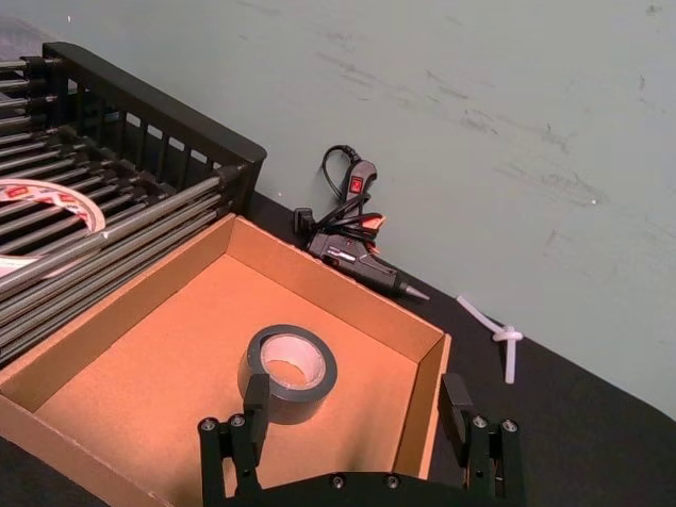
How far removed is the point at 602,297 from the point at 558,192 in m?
0.111

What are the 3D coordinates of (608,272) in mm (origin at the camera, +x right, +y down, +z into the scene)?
(241, 17, 368)

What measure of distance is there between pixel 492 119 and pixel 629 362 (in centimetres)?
27.2

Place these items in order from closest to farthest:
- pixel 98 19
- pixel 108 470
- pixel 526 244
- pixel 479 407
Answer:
pixel 108 470, pixel 479 407, pixel 526 244, pixel 98 19

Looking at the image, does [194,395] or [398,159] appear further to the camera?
[398,159]

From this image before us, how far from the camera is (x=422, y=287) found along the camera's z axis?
1.408ft

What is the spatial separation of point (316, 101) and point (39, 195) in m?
0.239

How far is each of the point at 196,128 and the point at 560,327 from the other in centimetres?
38.0

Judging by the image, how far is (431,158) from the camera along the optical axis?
0.378 m

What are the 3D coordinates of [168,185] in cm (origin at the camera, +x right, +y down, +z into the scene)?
(-15.0, -6.0, 37.3)

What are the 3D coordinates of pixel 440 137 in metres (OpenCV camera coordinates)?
(0.090, -0.101, 0.368)

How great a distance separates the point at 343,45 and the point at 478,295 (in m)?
0.268

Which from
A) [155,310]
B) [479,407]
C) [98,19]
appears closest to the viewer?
[155,310]

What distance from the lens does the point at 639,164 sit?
0.325m

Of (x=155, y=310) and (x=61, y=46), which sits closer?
(x=155, y=310)

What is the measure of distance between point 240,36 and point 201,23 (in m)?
0.043

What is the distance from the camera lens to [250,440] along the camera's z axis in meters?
0.147

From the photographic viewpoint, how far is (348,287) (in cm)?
33.4

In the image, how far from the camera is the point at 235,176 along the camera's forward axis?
12.34 inches

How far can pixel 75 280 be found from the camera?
21.2cm

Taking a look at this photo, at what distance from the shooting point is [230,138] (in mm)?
337

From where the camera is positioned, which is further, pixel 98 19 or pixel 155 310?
pixel 98 19

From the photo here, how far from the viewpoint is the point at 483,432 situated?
0.150 m
